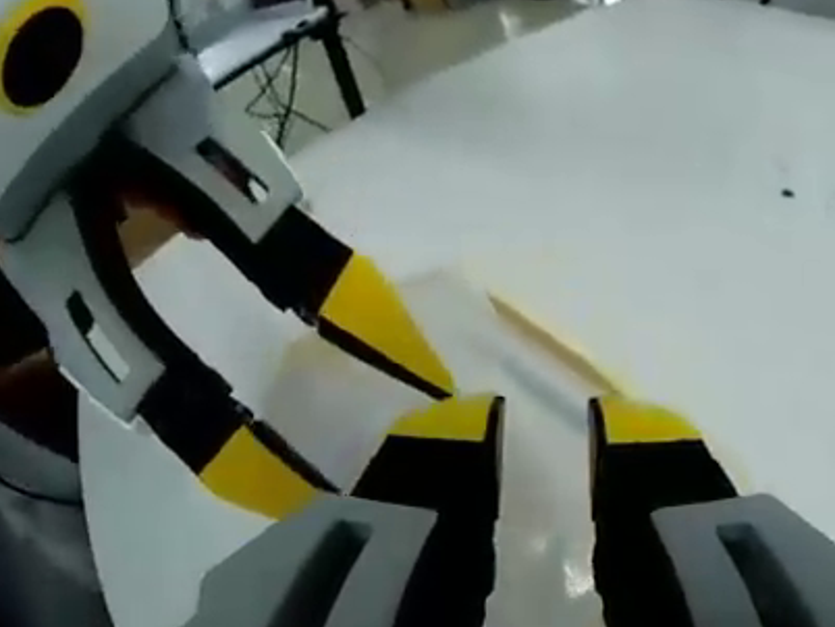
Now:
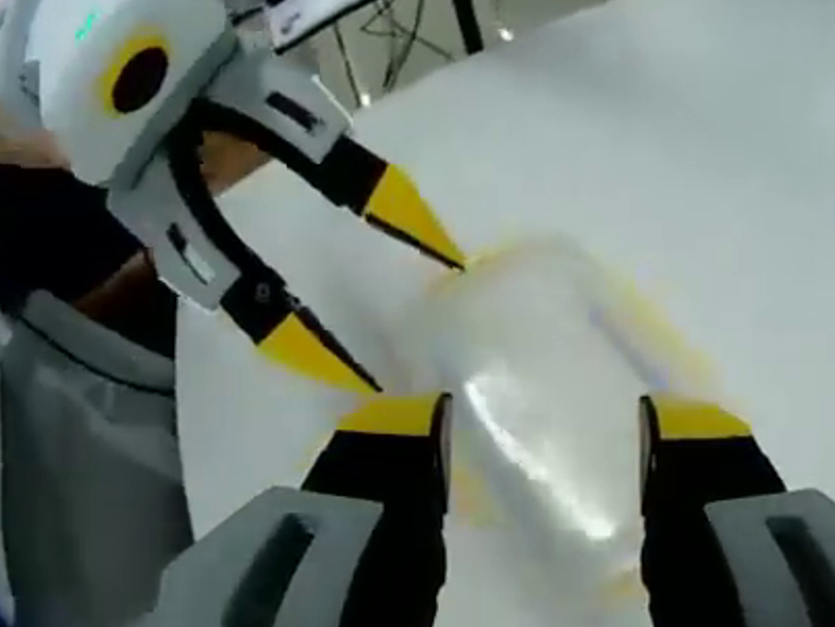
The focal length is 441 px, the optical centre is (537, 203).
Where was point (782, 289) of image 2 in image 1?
[721, 296]
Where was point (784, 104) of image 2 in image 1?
[682, 116]
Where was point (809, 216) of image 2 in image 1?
[732, 216]
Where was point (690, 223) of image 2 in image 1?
[601, 248]
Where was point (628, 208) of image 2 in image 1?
[529, 245]
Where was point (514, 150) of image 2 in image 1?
[399, 207]
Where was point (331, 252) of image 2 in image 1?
[218, 338]
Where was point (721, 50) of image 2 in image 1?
[609, 78]
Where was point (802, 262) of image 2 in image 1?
[737, 263]
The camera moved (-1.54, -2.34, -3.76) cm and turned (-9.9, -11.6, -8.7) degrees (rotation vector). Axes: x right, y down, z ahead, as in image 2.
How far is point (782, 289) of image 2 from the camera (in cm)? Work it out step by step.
In image 1: (721, 296)
Lens distortion: too large to triangulate
Depth ≈ 25.8 cm
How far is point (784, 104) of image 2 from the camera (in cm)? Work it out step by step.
In image 1: (682, 116)
Lens distortion: too large to triangulate
Depth ≈ 39.5 cm
